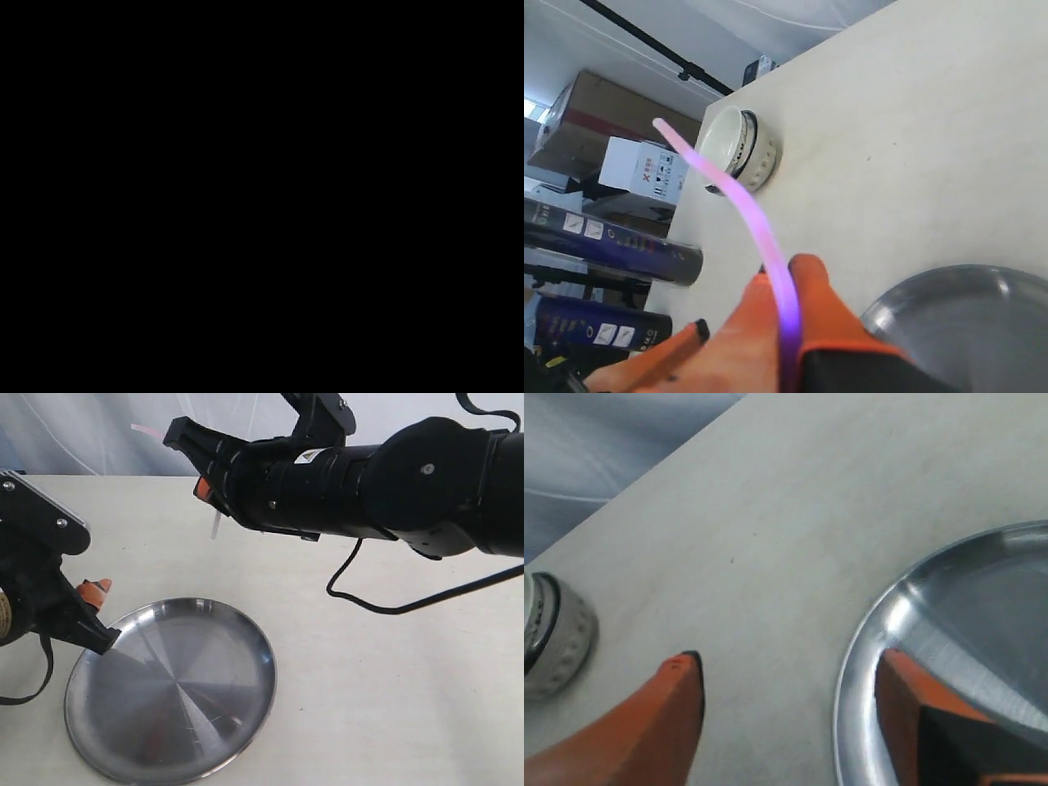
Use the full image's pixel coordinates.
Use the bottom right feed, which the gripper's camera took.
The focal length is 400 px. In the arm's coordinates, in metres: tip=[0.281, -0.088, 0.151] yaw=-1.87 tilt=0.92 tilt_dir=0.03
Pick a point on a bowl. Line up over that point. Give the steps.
Bowl: pixel (553, 635)
Where the gripper would land: (894, 739)
Offset right in the image ≈ -0.280 m
Offset up in the image ≈ 0.093 m
Image right, in the arm's axes = (cos(yaw), sin(yaw)) = (cos(-1.87), sin(-1.87)) = (-0.295, -0.956)
Image up, in the arm's axes = (-sin(yaw), cos(yaw)) = (0.956, -0.295)
Move = offset right × image right + offset up × image up = -0.280 × (-0.295, -0.956) + 0.093 × (0.956, -0.295) = (0.172, 0.240) m
Target = tip + move = (0.281, -0.088) + (0.172, 0.240) = (0.453, 0.152) m
Length of the move = √(0.172² + 0.240²) = 0.295 m
Lined up already (within 0.02 m)? 0.295 ≥ 0.02, so no
